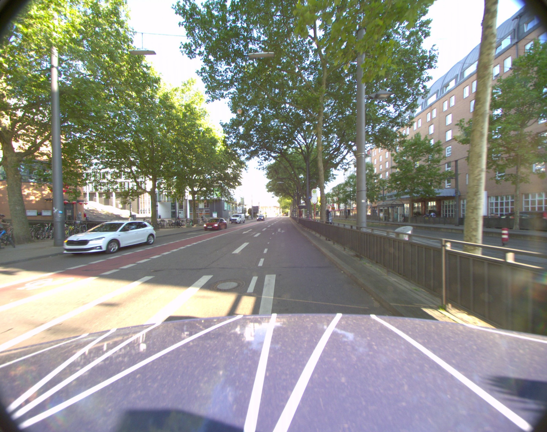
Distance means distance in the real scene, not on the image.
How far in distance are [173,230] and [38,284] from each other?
59.1 ft

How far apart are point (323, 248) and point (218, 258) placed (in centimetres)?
445

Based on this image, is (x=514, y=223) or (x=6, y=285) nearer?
(x=6, y=285)

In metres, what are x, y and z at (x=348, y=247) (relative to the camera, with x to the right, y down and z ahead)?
(2.47, 0.97, 6.37)

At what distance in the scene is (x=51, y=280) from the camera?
18.2 feet

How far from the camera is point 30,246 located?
429 inches

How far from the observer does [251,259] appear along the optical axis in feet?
24.0

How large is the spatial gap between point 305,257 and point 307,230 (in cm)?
968

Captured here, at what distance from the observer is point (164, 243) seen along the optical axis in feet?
41.2

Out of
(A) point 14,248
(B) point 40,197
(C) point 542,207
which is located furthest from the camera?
(B) point 40,197

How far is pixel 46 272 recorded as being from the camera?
6.37m

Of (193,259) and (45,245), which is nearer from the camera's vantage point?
(193,259)

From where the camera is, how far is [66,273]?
20.4 feet

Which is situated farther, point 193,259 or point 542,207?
point 542,207

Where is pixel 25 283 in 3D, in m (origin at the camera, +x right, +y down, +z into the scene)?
(-6.88, 1.79, 5.30)

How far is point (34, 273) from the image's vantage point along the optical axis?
6.19m

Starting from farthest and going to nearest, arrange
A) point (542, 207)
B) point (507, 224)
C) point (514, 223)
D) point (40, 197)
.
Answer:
1. point (40, 197)
2. point (542, 207)
3. point (507, 224)
4. point (514, 223)

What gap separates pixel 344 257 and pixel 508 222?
1676cm

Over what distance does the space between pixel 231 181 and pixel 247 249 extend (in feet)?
84.3

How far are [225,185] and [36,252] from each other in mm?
24318

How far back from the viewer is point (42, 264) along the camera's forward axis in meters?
7.51

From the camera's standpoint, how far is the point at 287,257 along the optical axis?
24.7 feet

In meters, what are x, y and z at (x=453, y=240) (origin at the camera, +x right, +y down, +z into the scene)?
(10.67, 1.35, 11.48)
